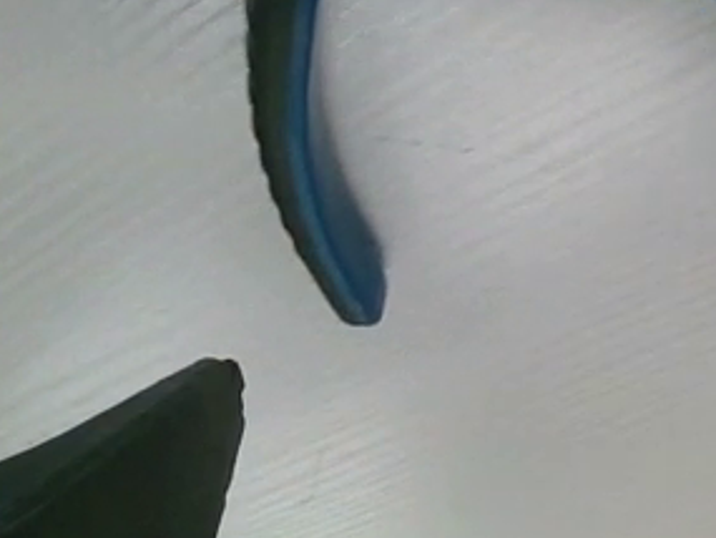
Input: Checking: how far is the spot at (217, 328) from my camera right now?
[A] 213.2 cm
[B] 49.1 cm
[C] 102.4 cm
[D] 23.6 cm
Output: D
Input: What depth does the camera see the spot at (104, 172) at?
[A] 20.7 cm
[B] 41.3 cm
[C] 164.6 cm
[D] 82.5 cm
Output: A
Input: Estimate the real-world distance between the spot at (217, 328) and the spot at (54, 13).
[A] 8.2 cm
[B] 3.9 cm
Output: A
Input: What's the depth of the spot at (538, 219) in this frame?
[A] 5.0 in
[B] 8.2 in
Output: B
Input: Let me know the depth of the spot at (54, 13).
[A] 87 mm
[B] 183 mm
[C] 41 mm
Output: B
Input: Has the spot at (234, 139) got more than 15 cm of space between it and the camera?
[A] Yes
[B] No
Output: A
